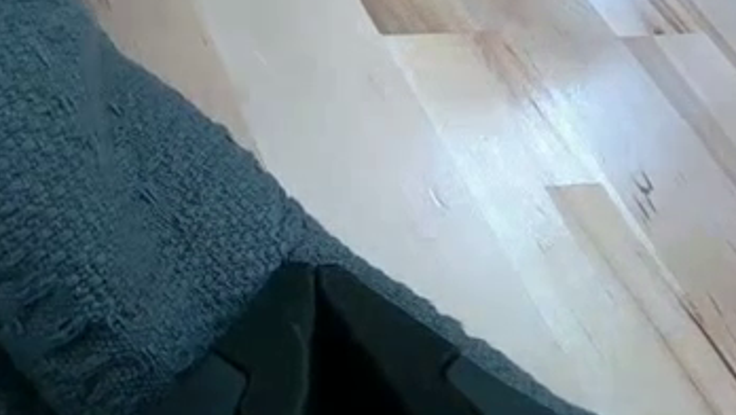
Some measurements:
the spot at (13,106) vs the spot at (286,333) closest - the spot at (286,333)
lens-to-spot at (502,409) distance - 66 mm
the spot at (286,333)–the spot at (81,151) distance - 52 mm
